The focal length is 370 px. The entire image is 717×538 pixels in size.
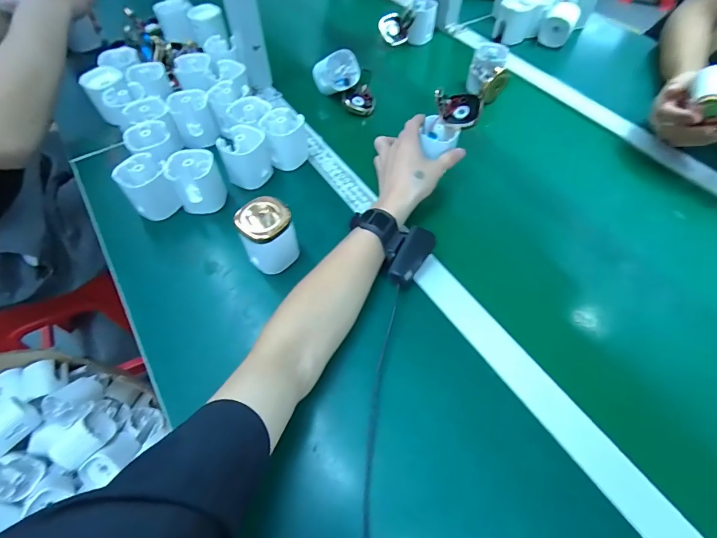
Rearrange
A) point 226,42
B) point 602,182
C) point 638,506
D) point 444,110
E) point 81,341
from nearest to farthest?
point 638,506, point 444,110, point 602,182, point 226,42, point 81,341

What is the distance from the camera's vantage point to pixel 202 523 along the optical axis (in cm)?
19.7

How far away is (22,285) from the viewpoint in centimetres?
63.9

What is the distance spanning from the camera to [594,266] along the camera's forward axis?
20.45 inches

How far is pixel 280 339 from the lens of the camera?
0.32m

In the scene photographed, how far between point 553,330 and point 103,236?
0.61m

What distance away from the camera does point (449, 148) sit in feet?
1.64

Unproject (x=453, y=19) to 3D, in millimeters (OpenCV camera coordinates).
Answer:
(194, -510, 754)

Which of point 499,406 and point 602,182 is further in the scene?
point 602,182

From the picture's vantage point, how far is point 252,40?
0.58m

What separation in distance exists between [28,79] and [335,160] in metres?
0.45

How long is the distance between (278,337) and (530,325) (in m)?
0.38

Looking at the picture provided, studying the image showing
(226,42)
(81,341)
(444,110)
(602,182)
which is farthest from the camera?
(81,341)

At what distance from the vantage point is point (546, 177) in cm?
58.0

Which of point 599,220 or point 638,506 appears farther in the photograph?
point 599,220

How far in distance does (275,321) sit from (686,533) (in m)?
0.39

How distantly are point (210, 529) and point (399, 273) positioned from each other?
280 mm

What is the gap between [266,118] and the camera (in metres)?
0.51

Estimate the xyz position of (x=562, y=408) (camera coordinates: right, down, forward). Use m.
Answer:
(0.201, 0.138, 0.364)

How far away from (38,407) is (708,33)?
1.30 metres

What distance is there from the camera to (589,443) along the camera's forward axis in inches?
13.58

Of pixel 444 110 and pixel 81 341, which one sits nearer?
pixel 444 110

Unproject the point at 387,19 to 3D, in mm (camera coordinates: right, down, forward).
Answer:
(57, -489, 723)
